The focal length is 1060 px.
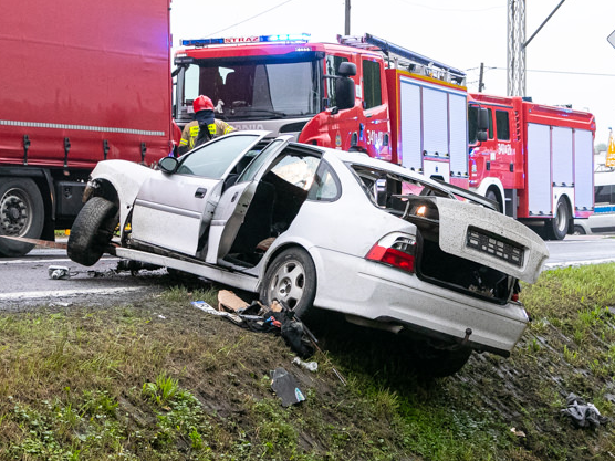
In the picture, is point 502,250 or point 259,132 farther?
point 259,132

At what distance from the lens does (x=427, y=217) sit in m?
7.19

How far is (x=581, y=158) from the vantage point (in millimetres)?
29402

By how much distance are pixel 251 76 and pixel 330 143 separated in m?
1.54

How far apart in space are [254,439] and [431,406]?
2171mm

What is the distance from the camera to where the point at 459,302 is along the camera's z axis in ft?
23.7

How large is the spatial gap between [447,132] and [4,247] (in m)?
9.51

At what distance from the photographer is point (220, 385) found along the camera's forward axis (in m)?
6.50

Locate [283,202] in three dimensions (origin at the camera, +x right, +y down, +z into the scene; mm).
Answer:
(-198, -231, 8949)

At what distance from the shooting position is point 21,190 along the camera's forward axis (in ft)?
45.4

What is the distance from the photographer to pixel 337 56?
15.3 metres

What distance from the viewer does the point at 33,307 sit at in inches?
303

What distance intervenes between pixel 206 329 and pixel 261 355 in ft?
1.71

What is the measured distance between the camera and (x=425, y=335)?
23.8 ft

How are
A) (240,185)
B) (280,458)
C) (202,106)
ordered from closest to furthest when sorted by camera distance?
(280,458), (240,185), (202,106)

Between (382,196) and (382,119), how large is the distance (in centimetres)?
859

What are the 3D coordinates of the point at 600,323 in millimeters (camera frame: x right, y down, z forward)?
(3194, 1014, 11433)

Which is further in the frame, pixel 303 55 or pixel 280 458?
pixel 303 55

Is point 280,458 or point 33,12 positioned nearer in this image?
point 280,458

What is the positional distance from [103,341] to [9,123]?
24.5 ft

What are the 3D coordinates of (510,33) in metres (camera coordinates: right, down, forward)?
(6.11, -5.93, 31.85)

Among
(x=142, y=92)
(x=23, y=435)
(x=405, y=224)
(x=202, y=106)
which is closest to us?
(x=23, y=435)

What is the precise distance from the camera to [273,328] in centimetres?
757
